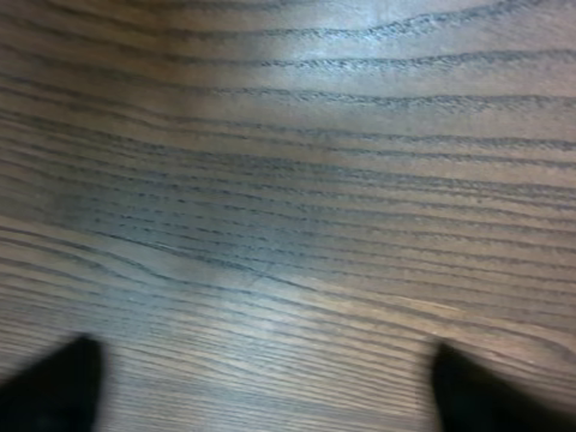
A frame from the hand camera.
Can you tell how far the surface at (534, 40) is from the camera? No need to be exact.
0.13 metres.

Depth check: which is nearer the camera, the surface at (347, 378) or the surface at (433, 94)?
The surface at (433, 94).

does the surface at (510, 27) exceed 0.058 metres in distance from the camera
Yes.

Quick one: depth of the surface at (376, 291)? No need to be exact.
0.17 metres.

Camera-to-surface at (450, 167) range? No need to be exact.
0.15 metres.

Checking: how far is the surface at (124, 22) from the surface at (450, 167)? No need to be exact.
0.12 metres.

What distance separates the surface at (534, 40) from the surface at (510, 27)? No need to be exact.
0.01 metres.

